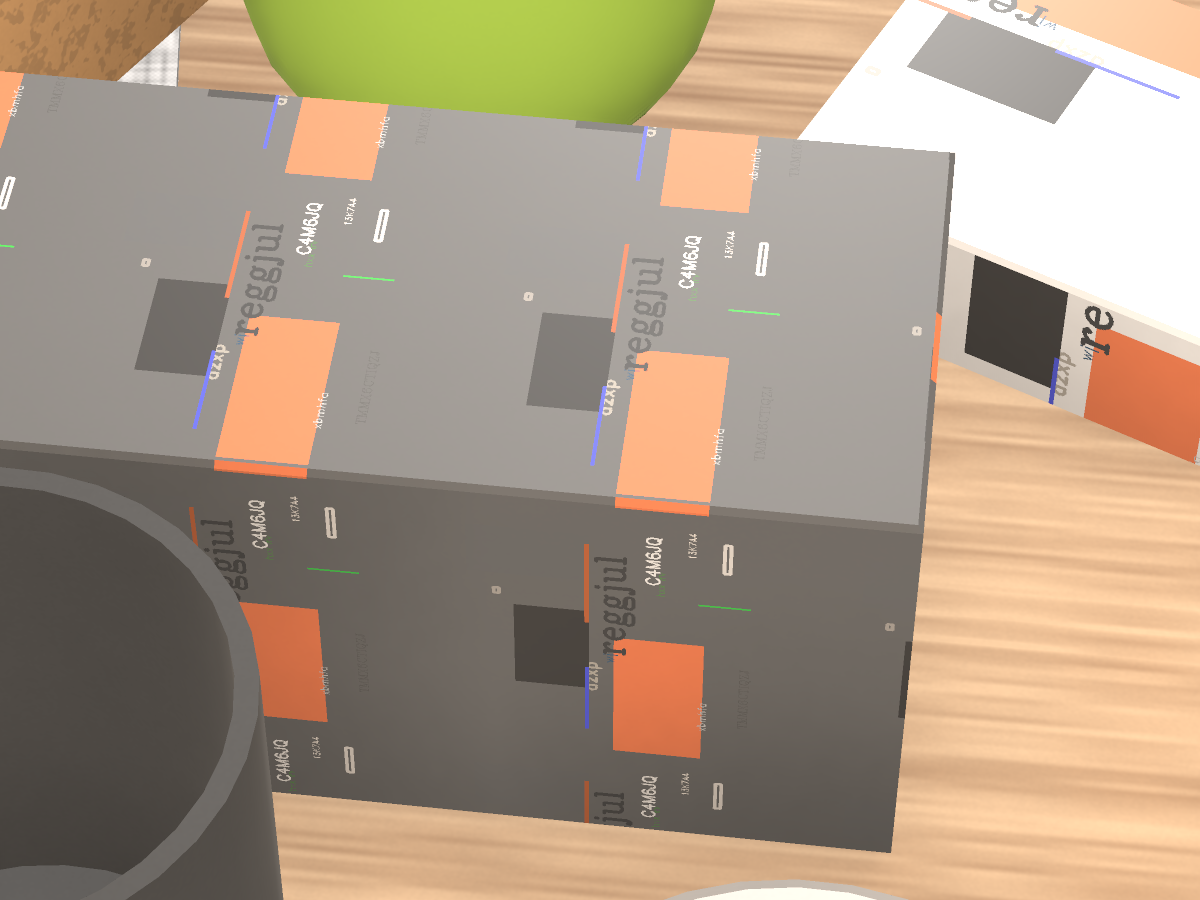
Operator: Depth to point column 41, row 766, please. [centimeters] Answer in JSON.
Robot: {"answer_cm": 52.5}
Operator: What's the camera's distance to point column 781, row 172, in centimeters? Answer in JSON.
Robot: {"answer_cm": 53.6}
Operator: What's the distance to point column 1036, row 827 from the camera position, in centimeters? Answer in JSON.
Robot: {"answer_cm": 55.5}
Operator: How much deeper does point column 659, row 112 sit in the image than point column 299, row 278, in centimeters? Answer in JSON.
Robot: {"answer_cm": 12.9}
